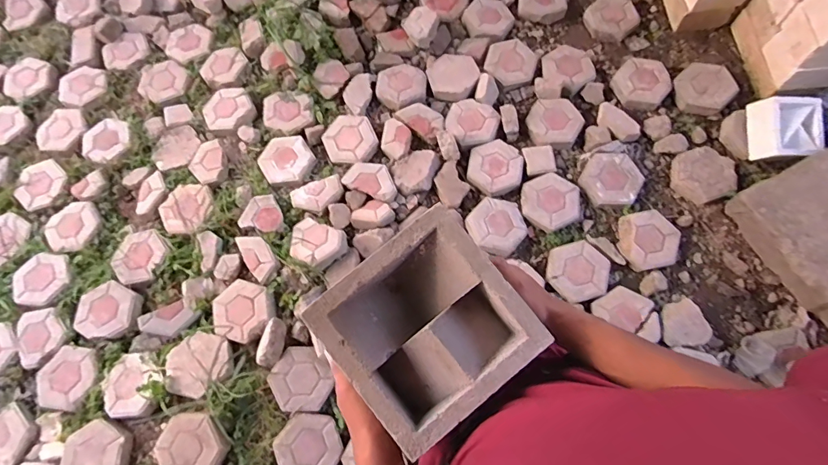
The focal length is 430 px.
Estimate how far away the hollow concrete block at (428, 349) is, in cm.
48.8
